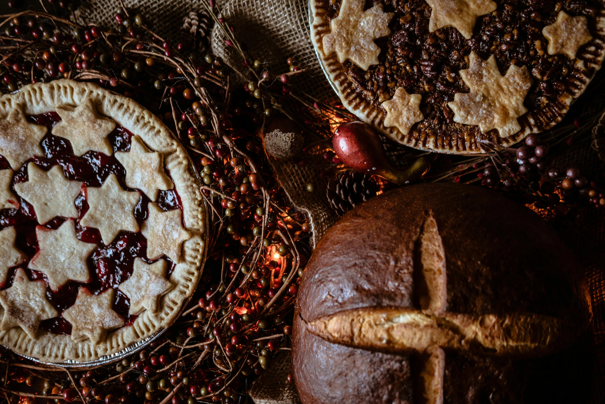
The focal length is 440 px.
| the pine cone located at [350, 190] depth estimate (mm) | 394 |
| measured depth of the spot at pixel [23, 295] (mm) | 406 |
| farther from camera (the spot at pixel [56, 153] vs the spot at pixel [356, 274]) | spot at pixel [56, 153] |
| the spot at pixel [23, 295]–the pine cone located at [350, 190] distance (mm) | 318 |
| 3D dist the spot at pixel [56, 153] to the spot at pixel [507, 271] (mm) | 394 |
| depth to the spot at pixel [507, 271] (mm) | 295 |
